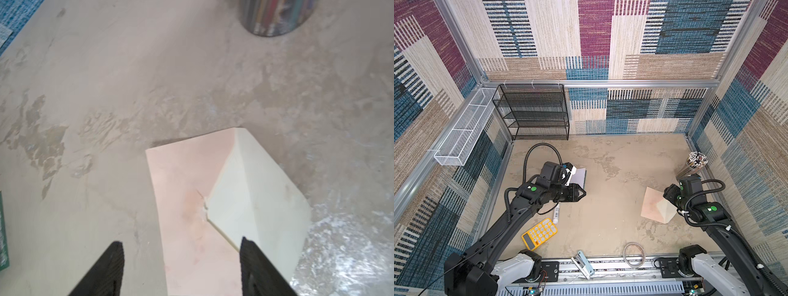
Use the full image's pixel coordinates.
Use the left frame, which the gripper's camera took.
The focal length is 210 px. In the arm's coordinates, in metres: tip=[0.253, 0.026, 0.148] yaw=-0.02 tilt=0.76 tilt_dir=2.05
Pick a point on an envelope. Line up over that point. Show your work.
Envelope: at (187, 211)
Spot straight below the gripper: (234, 211)
Offset right in the picture ~ -0.054 m
Offset up in the picture ~ -0.002 m
Picture right, in the arm's axes = (cos(yaw), sin(yaw)) = (cos(-0.02), sin(-0.02)) = (1.000, -0.020)
Picture up, in the arm's axes = (-sin(yaw), cos(yaw)) = (0.020, 1.000)
Move = offset right * picture right + offset up * picture up = -0.054 * (1.000, -0.020) + (-0.002) * (0.020, 1.000) = (-0.054, -0.001) m
New position = tip + move = (0.253, 0.026) + (-0.054, -0.001) = (0.199, 0.025) m
Distance to move = sqrt((-0.054)**2 + (-0.001)**2) = 0.054 m
Lined up before moving (within 0.02 m)? 0.054 >= 0.02, so no
